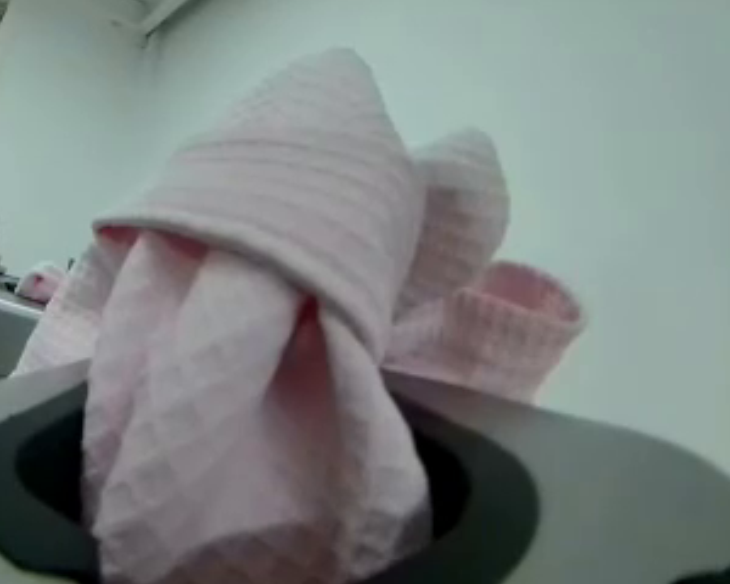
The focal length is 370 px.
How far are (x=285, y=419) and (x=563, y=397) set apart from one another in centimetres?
92.8

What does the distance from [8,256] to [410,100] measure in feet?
7.260

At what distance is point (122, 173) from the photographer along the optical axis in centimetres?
198.0

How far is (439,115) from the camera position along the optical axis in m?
1.007

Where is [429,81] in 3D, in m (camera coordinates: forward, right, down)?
(1.014, 0.225, -0.608)

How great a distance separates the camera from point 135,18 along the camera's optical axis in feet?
5.697

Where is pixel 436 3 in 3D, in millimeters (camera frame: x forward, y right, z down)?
(974, 292, -882)

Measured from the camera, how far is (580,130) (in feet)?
2.697

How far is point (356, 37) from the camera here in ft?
3.700

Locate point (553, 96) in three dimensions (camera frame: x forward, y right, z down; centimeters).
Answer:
(84.6, 50.4, -44.7)

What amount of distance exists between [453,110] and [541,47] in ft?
0.968

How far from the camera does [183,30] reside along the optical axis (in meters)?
1.736

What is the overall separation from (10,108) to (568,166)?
2629mm

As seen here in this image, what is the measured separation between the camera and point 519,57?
87.7 centimetres

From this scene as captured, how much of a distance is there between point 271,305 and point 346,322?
15mm

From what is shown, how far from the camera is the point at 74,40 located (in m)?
1.469

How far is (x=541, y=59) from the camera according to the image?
84.9cm

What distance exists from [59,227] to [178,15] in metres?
1.679
